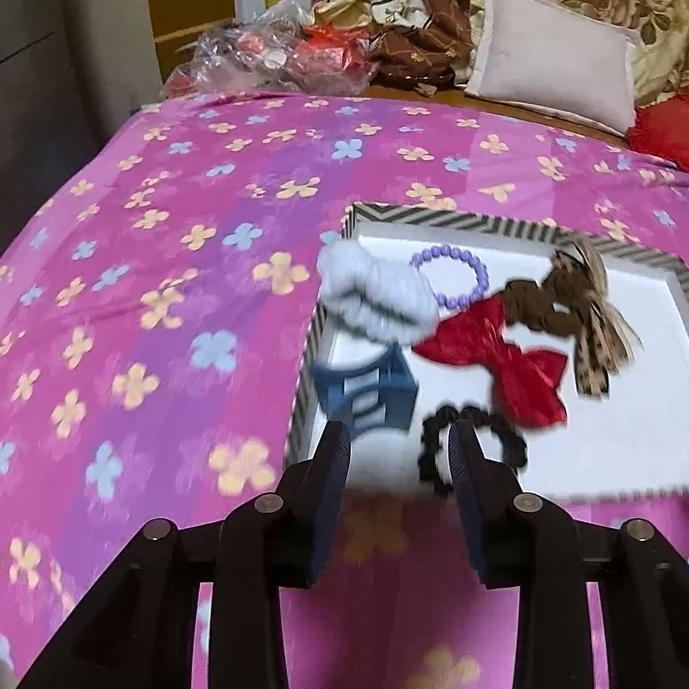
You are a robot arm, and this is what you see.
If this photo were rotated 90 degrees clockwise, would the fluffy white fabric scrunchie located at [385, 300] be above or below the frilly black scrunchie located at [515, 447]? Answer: above
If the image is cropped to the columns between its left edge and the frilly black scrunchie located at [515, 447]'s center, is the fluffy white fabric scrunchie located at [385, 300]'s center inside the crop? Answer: yes
